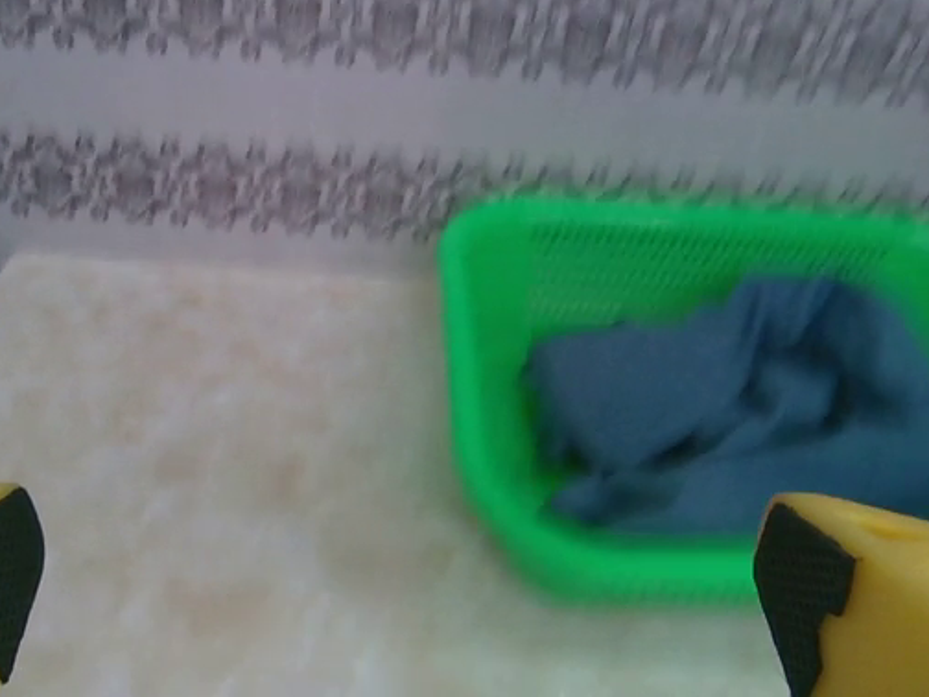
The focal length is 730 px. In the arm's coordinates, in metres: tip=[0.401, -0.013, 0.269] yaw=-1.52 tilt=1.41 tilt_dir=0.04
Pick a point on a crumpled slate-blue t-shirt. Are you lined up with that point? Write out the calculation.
Crumpled slate-blue t-shirt: pixel (754, 402)
Where the gripper would land if lowered straight down: below the picture
Offset right in the picture ≈ 0.222 m
Offset up in the picture ≈ 0.233 m
Picture right, in the arm's axes = (cos(yaw), sin(yaw)) = (cos(-1.52), sin(-1.52)) = (0.051, -0.999)
Picture up, in the arm's axes = (-sin(yaw), cos(yaw)) = (0.999, 0.051)
Move = offset right * picture right + offset up * picture up = 0.222 * (0.051, -0.999) + 0.233 * (0.999, 0.051) = (0.244, -0.210) m
New position = tip + move = (0.401, -0.013) + (0.244, -0.210) = (0.645, -0.223) m
Distance to move = sqrt(0.244^2 + (-0.210)^2) = 0.322 m
Lined up (within 0.02 m)? 0.322 >= 0.02, so no
